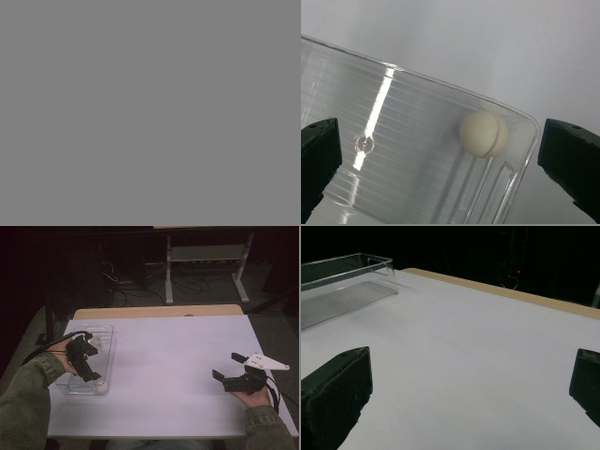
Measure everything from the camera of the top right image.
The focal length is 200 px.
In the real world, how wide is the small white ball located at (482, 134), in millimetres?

40 millimeters.

